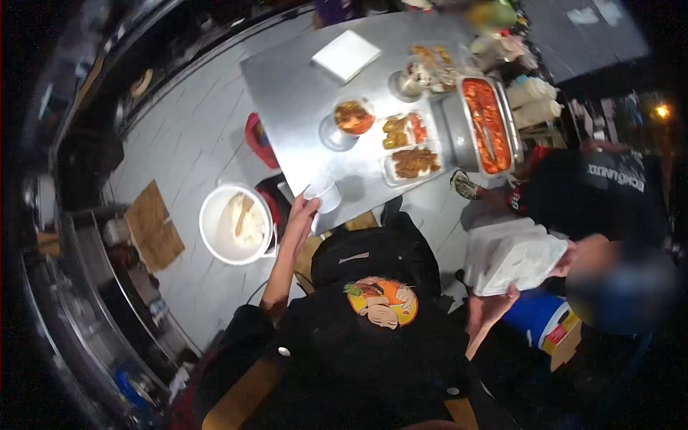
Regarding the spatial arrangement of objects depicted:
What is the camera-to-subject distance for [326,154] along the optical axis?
62.3 centimetres

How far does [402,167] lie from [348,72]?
0.324m

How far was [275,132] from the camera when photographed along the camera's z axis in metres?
0.599

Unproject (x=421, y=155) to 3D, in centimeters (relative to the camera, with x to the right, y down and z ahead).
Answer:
(20.8, -15.6, 60.5)

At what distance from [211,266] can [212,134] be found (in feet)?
2.999

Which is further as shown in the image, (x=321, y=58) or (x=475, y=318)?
(x=321, y=58)

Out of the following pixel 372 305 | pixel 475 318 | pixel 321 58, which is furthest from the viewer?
pixel 321 58

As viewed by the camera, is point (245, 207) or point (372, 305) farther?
point (245, 207)

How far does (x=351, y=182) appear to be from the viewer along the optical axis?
637mm

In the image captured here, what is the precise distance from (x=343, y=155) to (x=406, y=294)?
0.435m

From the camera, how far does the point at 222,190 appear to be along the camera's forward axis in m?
0.666

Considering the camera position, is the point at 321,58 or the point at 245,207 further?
the point at 245,207

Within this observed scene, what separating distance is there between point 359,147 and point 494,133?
42.8 cm

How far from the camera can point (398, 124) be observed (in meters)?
0.618

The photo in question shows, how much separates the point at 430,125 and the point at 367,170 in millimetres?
260

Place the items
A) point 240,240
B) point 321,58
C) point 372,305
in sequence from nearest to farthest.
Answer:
point 372,305 < point 321,58 < point 240,240

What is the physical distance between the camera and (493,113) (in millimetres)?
529

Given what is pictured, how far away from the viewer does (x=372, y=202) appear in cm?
65.0

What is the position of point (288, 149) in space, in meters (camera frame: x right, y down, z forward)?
(-0.180, -0.173, 0.610)

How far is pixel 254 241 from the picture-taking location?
81.5 centimetres

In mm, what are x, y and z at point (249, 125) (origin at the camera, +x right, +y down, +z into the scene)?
(-544, -447, 1030)

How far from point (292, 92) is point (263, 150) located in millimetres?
617

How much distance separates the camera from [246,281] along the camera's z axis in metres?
1.344
